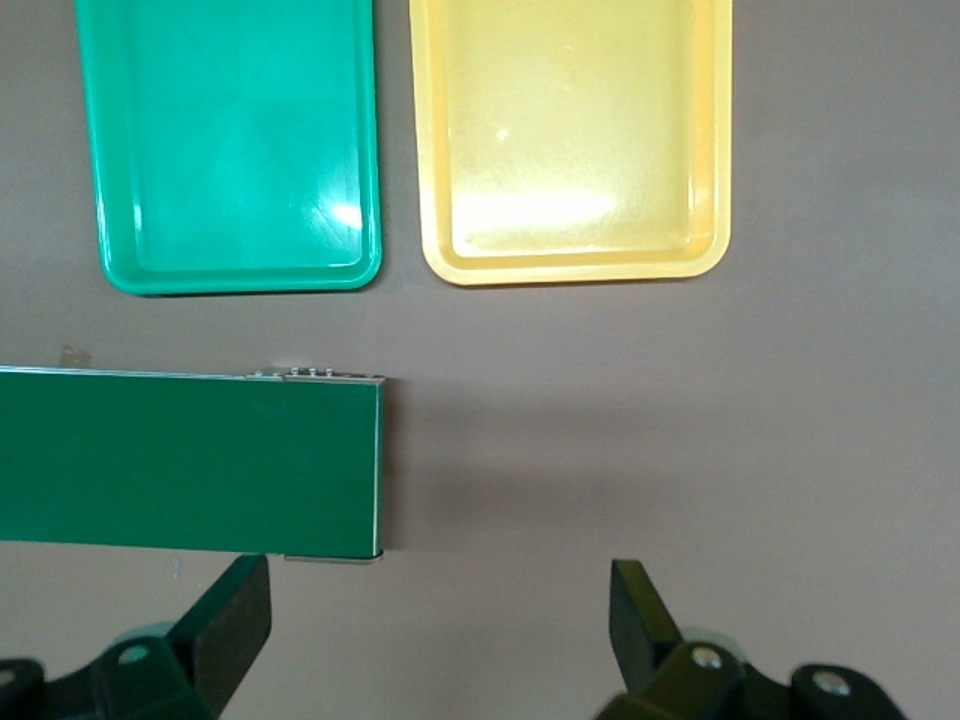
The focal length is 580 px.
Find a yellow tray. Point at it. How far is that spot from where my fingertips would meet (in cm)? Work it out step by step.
Where the fingertips would meet: pixel (445, 573), depth ≈ 16.4 cm
Yellow tray: pixel (575, 116), depth ≈ 51.2 cm
Ahead = object depth - fingertip depth = 51.2 - 16.4 = 34.8 cm
Right of the fingertips ≈ 9.2 cm
Down from the fingertips ≈ -27.8 cm
Straight-line distance = √(ahead² + right² + down²) = √(34.8² + 9.2² + (-27.8)²) = 45.5 cm
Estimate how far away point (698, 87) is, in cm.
50.1
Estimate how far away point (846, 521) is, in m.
0.546
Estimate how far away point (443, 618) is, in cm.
56.7
